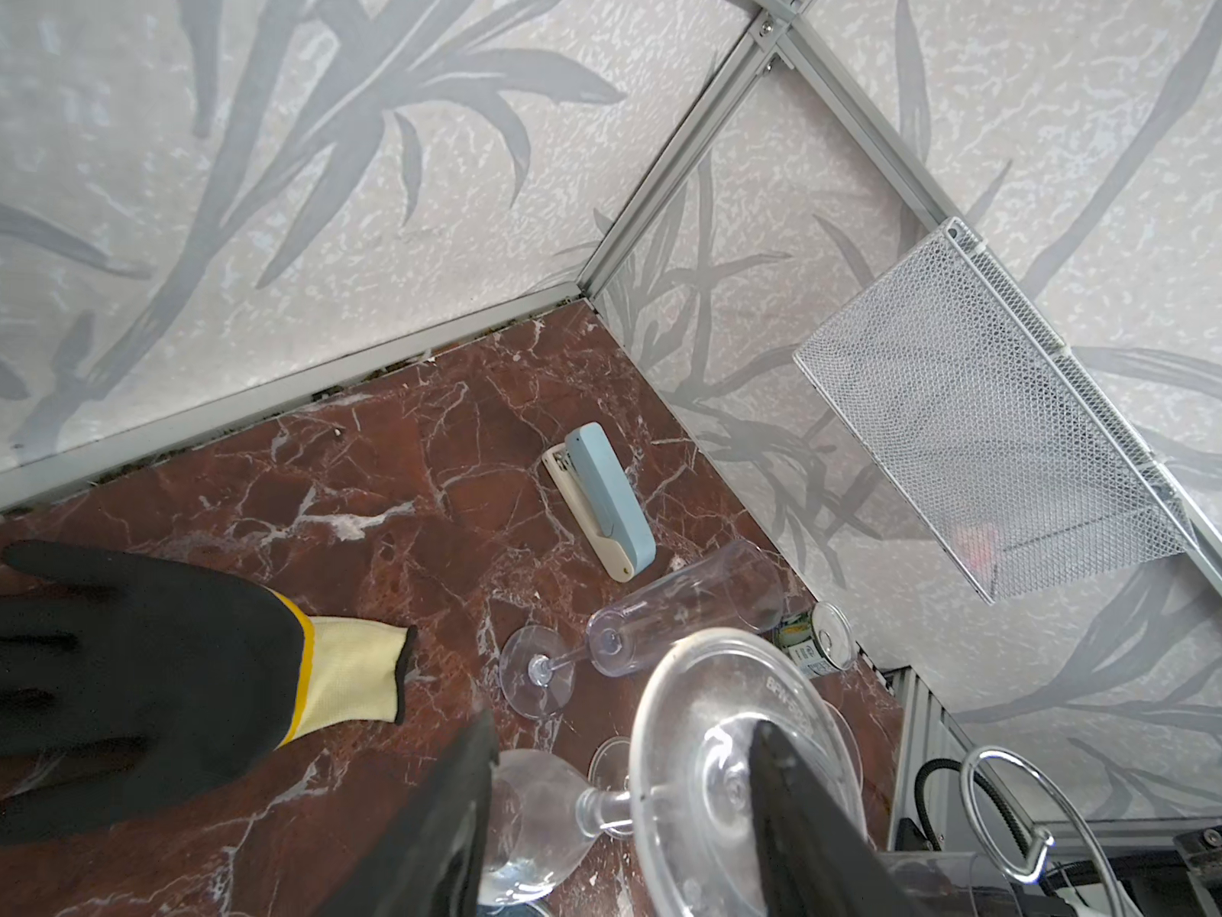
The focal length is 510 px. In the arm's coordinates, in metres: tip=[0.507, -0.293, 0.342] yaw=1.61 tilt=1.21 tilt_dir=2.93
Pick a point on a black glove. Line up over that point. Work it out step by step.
Black glove: pixel (167, 657)
Spot straight below the gripper: (316, 854)
Gap right in the picture ~ -0.108 m
Gap up in the picture ~ 0.079 m
Picture right, in the arm's axes = (cos(yaw), sin(yaw)) = (cos(1.61), sin(1.61)) = (-0.039, 0.999)
Picture up, in the arm's axes = (-sin(yaw), cos(yaw)) = (-0.999, -0.039)
Move = gap right * picture right + gap up * picture up = -0.108 * (-0.039, 0.999) + 0.079 * (-0.999, -0.039) = (-0.075, -0.111) m
New position = tip + move = (0.507, -0.293) + (-0.075, -0.111) = (0.432, -0.404) m
Distance to move = sqrt((-0.075)**2 + (-0.111)**2) = 0.134 m
Lined up to begin with (within 0.02 m)? 0.134 >= 0.02, so no
